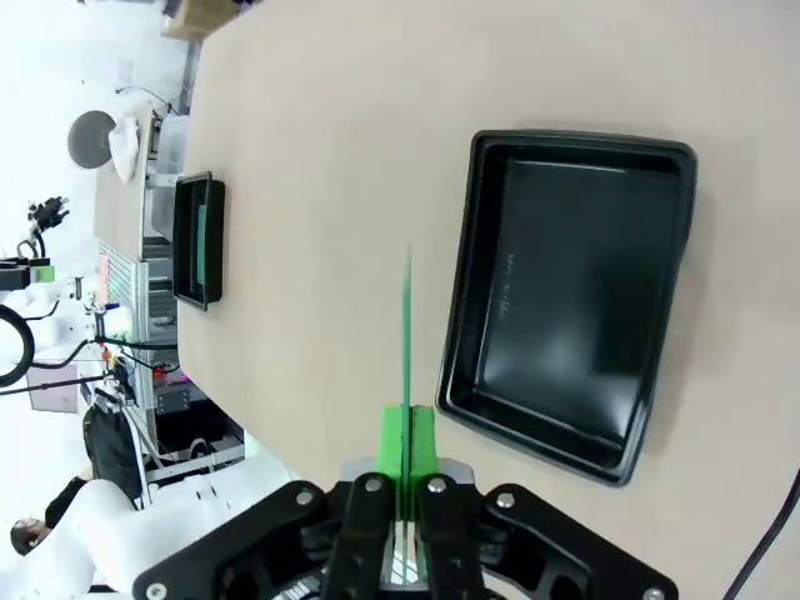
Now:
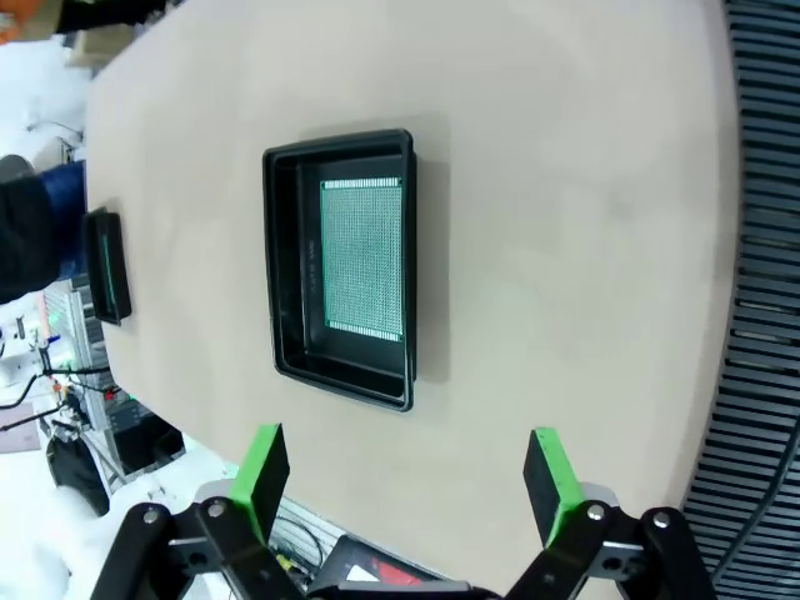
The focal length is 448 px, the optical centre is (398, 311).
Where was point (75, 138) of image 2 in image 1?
[165, 108]
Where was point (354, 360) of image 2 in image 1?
[541, 411]
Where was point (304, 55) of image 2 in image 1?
[528, 31]
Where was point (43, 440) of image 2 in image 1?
[81, 406]
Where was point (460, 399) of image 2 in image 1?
[671, 475]
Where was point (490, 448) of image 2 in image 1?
[687, 532]
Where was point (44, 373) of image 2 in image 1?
[96, 339]
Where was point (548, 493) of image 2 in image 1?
on the gripper
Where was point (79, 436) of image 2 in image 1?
[121, 410]
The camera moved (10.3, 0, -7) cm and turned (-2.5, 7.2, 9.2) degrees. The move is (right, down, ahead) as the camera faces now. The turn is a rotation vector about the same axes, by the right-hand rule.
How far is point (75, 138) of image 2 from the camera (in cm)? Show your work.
Match in image 1: (165, 108)
Lens distortion: too large to triangulate
Depth: about 247.8 cm
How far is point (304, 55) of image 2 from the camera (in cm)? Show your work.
Match in image 1: (528, 31)
Lens distortion: too large to triangulate
Depth: about 32.5 cm
